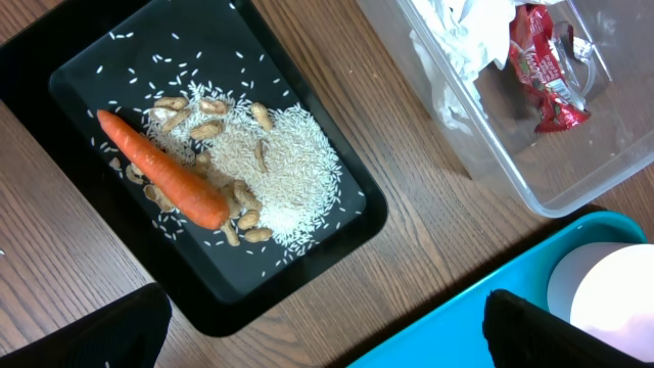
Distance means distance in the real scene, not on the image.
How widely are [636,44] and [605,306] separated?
0.22 m

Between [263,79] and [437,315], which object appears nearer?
[263,79]

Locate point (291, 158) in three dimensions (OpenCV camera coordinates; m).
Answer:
(-0.032, -0.023, 0.290)

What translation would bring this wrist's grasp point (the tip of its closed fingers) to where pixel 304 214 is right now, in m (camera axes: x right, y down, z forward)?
(-0.021, -0.008, 0.203)

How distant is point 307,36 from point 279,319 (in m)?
0.26

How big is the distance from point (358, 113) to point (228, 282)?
0.20 meters

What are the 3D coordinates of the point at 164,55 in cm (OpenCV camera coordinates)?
(-13.8, -10.8, 27.5)

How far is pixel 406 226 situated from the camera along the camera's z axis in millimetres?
312

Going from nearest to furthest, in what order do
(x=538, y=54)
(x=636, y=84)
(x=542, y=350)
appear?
1. (x=542, y=350)
2. (x=538, y=54)
3. (x=636, y=84)

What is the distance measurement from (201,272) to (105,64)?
0.20m

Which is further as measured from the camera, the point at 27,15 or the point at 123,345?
the point at 27,15

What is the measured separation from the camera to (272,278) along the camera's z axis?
306mm

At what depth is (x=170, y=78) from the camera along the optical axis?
277 millimetres

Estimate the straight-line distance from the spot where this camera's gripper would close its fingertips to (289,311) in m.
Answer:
0.24

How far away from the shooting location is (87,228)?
0.29 meters

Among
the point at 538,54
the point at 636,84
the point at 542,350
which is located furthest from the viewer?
the point at 636,84

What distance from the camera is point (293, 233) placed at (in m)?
0.30

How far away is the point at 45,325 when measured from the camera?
0.30 m

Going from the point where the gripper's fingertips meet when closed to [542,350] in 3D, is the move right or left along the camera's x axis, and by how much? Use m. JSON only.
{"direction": "right", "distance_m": 0.047}

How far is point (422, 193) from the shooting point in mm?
309

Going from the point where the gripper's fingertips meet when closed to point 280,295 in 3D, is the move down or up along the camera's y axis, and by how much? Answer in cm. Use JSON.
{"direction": "down", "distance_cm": 6.2}

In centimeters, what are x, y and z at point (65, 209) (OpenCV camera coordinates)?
(-23.2, 2.1, 29.0)

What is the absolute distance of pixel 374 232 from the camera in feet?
0.94

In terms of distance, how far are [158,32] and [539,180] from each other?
36.5 centimetres

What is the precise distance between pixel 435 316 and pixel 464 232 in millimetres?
86

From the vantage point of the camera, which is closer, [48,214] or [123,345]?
[123,345]

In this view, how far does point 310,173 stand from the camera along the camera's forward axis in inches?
11.56
